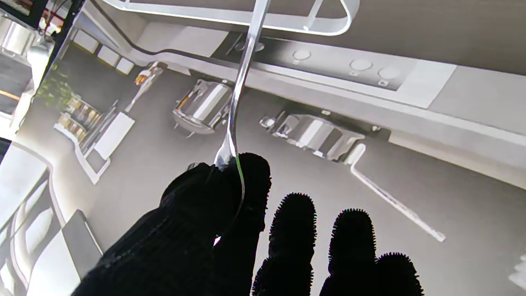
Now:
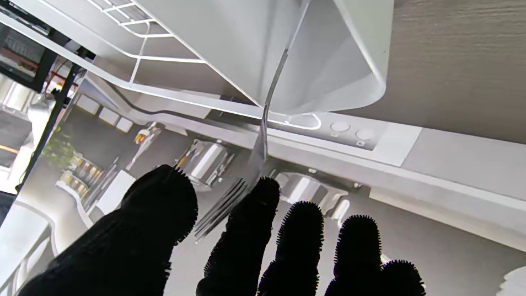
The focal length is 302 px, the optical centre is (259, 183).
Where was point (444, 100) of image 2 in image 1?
[493, 23]
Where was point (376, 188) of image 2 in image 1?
[397, 132]
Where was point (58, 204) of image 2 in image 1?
[56, 148]
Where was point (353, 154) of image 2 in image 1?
[373, 95]
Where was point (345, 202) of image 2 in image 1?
[361, 147]
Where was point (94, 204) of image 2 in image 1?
[92, 146]
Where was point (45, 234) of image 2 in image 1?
[43, 178]
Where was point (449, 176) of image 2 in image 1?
[483, 120]
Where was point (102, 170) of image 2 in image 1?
[101, 114]
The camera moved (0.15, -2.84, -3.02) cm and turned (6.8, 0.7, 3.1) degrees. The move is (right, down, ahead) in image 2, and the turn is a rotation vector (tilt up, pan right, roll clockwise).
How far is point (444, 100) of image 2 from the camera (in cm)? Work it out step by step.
In image 1: (493, 23)
Lens distortion: small
Without the rotation = (493, 23) rotated by (-6.8, -0.7, -3.1) degrees = (467, 56)
Shift in y = 56 - 100 = -44 px
Pixels from centre = 56 - 183 = -127 px
Depth = (focal length * move down - pixels from centre * move ahead) / shift = (302 * (-2.84) - (-127) * (-3.02)) / (-44) = (-857.68 - 383.54) / (-44) = -1241.22 / (-44) = 28.2 cm
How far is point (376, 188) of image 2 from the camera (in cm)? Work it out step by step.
In image 1: (397, 132)
Lens distortion: small
Without the rotation = (397, 132) rotated by (-6.8, -0.7, -3.1) degrees = (389, 161)
Shift in y = 161 - 188 = -27 px
Pixels from centre = 161 - 183 = -22 px
Depth = (focal length * move down - pixels from centre * move ahead) / shift = (302 * (-2.84) - (-22) * (-3.02)) / (-27) = (-857.68 - 66.44) / (-27) = -924.12 / (-27) = 34.2 cm
